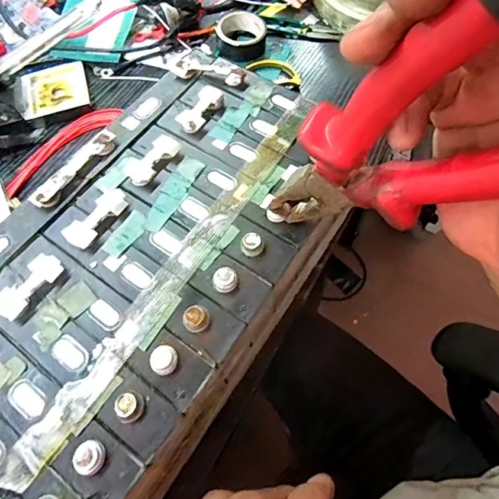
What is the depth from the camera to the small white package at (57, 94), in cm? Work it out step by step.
Edge pixels: (16, 100), (87, 83)
Actual size parallel to the image plane ≈ 8.1 cm
Apparent size = √((87 − 16)² + (100 − 83)²) = 73 px
Focal length ≈ 420 px
Distance = focal length × actual size ÷ apparent size = 420 × 8.1 ÷ 73 = 46.6 cm
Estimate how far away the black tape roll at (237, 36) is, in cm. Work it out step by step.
Edge pixels: (240, 11), (240, 63)
Actual size parallel to the image plane ≈ 6.1 cm
Apparent size = 63 − 11 = 52 px
Distance = focal length × actual size ÷ apparent size = 420 × 6.1 ÷ 52 = 49.3 cm
